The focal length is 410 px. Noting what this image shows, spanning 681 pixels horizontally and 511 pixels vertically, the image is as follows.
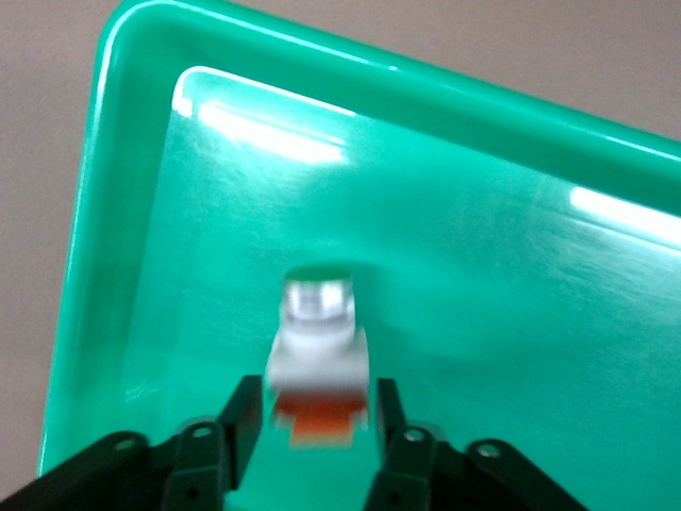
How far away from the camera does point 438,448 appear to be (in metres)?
0.12

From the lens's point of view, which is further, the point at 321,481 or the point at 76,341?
the point at 321,481

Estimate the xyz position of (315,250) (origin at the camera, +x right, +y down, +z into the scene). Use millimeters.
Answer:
(-13, -4, 186)

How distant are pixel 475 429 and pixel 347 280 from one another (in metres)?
0.10

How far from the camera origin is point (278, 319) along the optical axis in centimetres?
19.5

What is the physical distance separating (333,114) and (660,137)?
0.12 metres

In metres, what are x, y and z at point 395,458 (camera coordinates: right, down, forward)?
(0.013, 0.050, 0.104)

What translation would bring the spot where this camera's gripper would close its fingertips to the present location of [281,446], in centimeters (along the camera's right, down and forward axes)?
(-2.2, 3.4, 4.7)

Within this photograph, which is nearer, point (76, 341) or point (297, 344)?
point (297, 344)

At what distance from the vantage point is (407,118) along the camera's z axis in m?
0.17

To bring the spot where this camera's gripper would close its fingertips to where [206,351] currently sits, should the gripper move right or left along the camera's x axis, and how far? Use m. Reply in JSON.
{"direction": "left", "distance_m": 0.057}

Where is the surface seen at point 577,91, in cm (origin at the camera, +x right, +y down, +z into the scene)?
(9.2, -6.6, 16.1)

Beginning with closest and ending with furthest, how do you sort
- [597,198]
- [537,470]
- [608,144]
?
[537,470], [608,144], [597,198]

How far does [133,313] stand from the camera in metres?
0.20

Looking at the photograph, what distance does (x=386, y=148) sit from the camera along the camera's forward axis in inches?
6.81

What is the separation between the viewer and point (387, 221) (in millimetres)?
180

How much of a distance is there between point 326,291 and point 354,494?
4.94 inches

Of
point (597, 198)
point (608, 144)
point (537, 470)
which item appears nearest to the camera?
point (537, 470)

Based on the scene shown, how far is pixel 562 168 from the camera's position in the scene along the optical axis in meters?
0.16

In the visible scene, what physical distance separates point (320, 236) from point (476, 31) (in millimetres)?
103

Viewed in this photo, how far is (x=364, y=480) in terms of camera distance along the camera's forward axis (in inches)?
8.30

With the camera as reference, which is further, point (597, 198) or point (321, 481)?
point (321, 481)

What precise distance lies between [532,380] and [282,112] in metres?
0.16

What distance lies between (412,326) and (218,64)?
140 millimetres

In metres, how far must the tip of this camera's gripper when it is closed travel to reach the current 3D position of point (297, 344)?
0.04

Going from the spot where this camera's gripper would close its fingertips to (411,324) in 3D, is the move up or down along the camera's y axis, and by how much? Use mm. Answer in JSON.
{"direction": "up", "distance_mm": 33}

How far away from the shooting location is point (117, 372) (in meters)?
0.21
